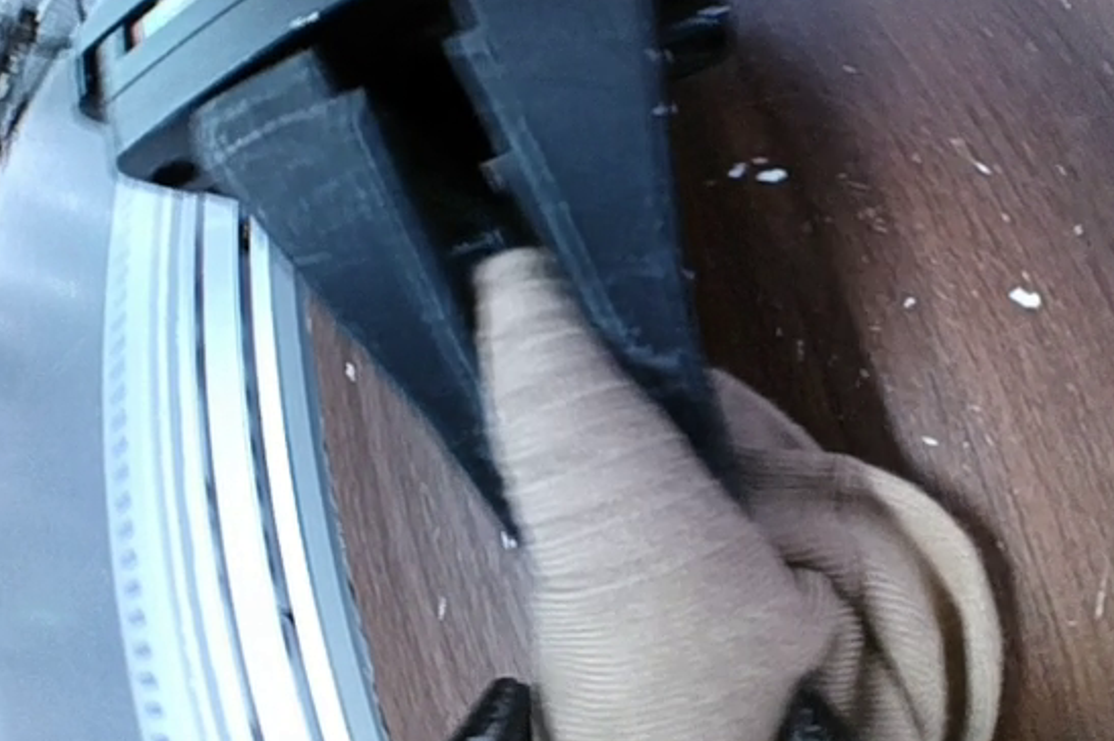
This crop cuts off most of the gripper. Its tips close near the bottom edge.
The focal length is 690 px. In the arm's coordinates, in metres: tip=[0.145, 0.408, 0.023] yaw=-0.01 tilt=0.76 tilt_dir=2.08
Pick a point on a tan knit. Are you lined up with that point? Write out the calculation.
Tan knit: at (687, 607)
Going straight down, the gripper lands at: (652, 710)
Error right in the picture ≈ 0.017 m
Error up in the picture ≈ 0.020 m
Picture right, in the arm's axes = (cos(yaw), sin(yaw)) = (cos(-0.01), sin(-0.01)) = (1.000, -0.010)
Picture up, in the arm's axes = (-sin(yaw), cos(yaw)) = (0.010, 1.000)
Move = error right × picture right + error up × picture up = 0.017 × (1.000, -0.010) + 0.020 × (0.010, 1.000) = (0.017, 0.020) m
Target = tip + move = (0.145, 0.408) + (0.017, 0.020) = (0.162, 0.428) m
Distance to move = √(0.017² + 0.020²) = 0.026 m
Lined up (within 0.02 m)? 0.026 ≥ 0.02, so no
